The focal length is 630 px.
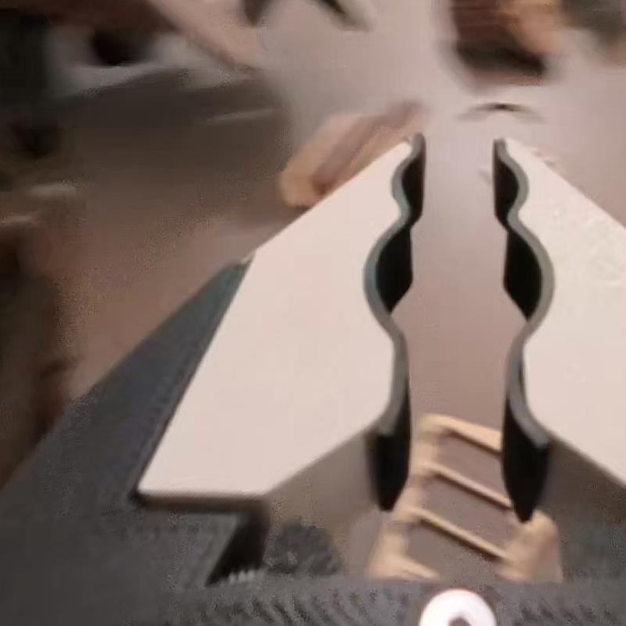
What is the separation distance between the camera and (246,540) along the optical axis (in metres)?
0.070

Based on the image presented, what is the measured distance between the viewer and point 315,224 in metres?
0.105

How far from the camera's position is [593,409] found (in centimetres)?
7.0

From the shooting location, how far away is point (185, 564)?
67 mm

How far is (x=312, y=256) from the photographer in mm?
99

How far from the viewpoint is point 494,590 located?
0.182ft

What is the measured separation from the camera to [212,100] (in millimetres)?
330
